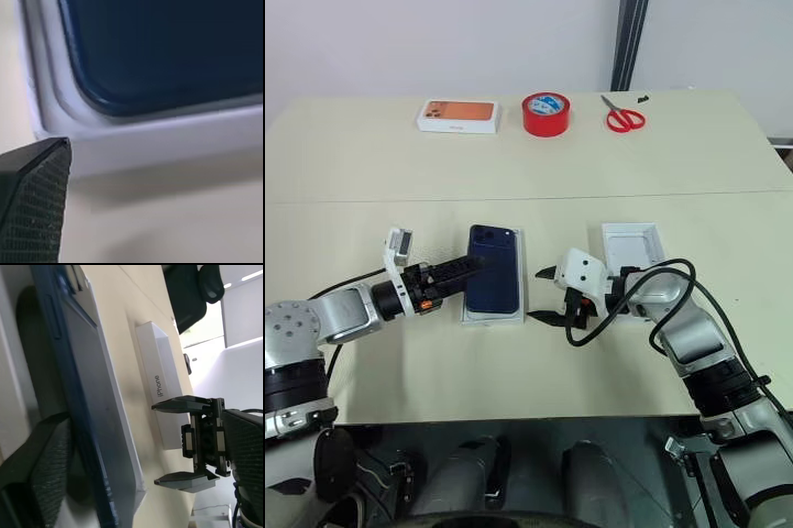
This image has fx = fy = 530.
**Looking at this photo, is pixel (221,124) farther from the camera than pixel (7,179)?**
Yes.

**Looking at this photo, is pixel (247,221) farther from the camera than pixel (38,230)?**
Yes.

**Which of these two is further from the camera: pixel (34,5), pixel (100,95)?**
Pixel (34,5).

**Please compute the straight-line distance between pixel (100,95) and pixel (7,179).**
52 mm.

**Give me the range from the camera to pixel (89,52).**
128 mm.

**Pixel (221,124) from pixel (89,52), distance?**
38 mm.

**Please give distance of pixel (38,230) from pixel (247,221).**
73 mm.

